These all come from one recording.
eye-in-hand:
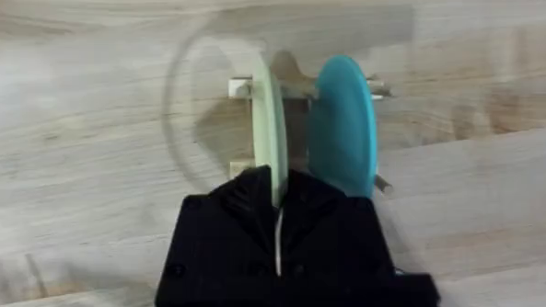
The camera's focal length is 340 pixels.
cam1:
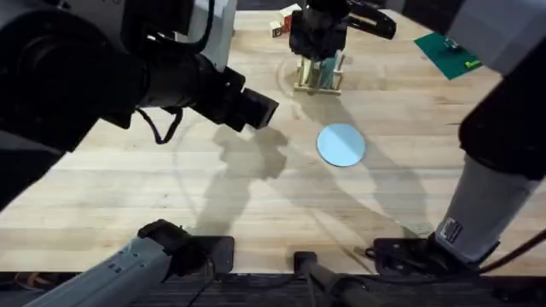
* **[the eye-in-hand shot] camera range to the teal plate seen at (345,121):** 214 mm
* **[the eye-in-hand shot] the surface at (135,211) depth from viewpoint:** 302 mm
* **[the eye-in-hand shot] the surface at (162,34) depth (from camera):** 276 mm
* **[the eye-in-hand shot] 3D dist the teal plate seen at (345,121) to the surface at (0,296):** 349 mm
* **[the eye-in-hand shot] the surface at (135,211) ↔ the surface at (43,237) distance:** 87 mm
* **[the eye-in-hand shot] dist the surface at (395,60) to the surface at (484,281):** 232 mm
